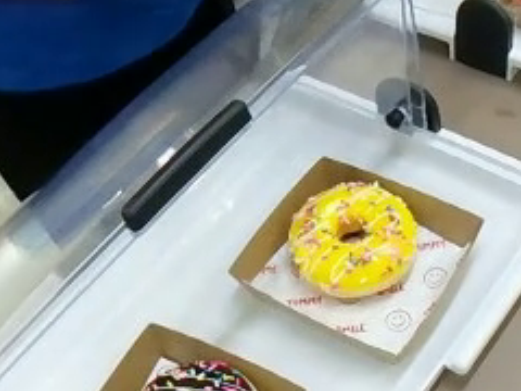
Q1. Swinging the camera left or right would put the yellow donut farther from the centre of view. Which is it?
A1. Left.

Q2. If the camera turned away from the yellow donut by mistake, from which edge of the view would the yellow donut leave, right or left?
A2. Right.

